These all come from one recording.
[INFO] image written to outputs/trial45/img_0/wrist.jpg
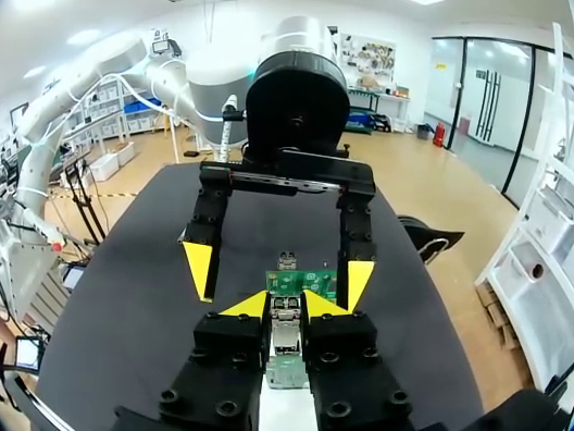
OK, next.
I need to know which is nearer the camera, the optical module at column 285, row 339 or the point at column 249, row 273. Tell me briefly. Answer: The optical module at column 285, row 339 is closer to the camera.
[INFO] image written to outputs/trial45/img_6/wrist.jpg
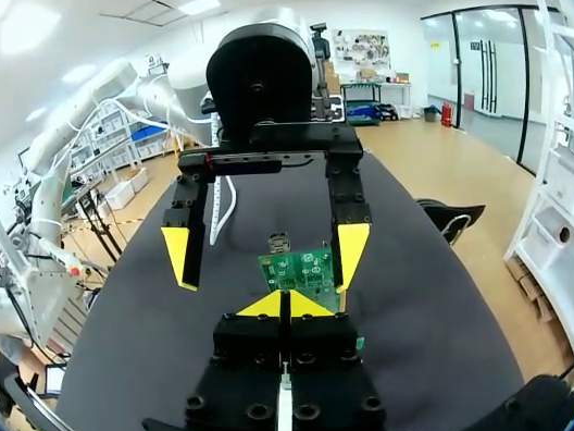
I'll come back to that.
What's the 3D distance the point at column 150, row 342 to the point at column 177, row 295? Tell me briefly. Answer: 97 millimetres or so.
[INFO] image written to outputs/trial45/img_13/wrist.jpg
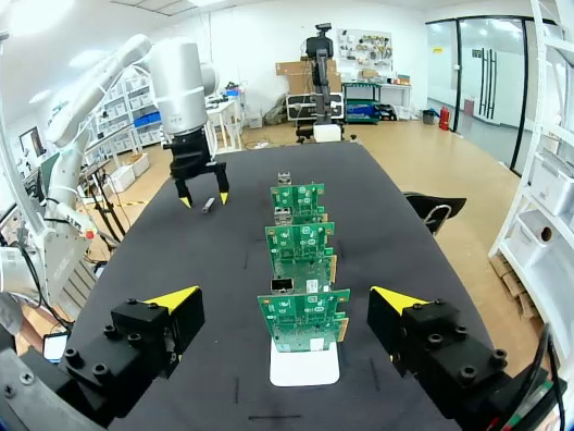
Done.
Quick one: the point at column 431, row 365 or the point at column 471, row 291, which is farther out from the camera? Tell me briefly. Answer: The point at column 471, row 291 is the more distant one.
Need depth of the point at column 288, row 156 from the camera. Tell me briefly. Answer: About 729 millimetres.
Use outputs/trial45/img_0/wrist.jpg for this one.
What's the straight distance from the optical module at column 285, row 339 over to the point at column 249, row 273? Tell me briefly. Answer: 261 millimetres or so.
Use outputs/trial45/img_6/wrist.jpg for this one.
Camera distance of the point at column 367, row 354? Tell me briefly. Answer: 217 millimetres, roughly.
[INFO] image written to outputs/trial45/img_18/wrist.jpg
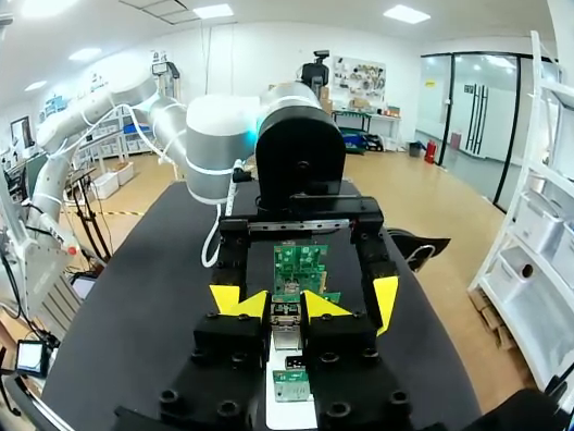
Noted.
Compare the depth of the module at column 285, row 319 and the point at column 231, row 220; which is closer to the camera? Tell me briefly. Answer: The module at column 285, row 319 is closer.
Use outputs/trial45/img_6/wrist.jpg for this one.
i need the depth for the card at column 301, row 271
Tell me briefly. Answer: Approximately 181 millimetres.
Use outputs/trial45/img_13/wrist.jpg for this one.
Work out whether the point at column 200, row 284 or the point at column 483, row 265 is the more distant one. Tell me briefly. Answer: The point at column 483, row 265 sits farther back.
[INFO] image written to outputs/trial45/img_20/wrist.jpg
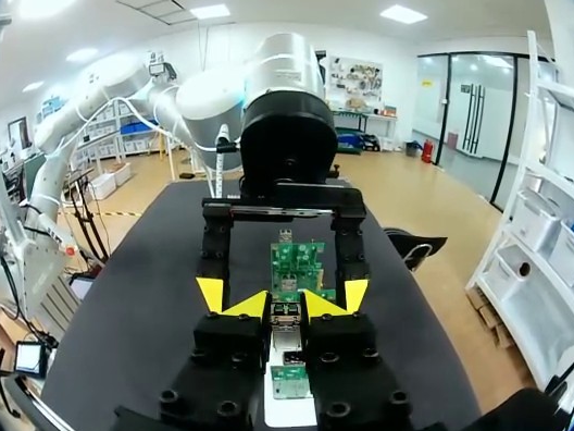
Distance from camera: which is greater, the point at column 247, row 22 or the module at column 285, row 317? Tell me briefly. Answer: The point at column 247, row 22, it's more distant.
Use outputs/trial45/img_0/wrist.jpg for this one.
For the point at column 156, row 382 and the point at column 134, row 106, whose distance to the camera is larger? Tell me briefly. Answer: That's the point at column 134, row 106.
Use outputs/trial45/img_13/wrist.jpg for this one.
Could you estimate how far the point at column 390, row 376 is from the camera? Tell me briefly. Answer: It's 196 millimetres away.
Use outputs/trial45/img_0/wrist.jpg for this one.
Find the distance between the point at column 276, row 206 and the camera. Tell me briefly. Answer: Approximately 522 millimetres.
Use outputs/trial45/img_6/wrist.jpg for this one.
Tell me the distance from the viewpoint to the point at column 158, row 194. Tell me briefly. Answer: I'd estimate 2654 millimetres.
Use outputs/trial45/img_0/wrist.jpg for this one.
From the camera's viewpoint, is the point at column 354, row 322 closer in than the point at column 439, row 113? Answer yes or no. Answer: Yes.
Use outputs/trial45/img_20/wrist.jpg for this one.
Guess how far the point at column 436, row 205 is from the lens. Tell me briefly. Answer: The camera is 2326 millimetres from the point at column 436, row 205.
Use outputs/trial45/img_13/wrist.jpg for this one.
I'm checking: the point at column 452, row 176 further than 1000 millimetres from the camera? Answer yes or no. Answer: Yes.
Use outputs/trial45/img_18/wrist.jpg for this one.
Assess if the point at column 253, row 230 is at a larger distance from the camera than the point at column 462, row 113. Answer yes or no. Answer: No.
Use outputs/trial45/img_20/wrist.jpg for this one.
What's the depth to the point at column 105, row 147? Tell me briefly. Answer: About 3661 millimetres from the camera.
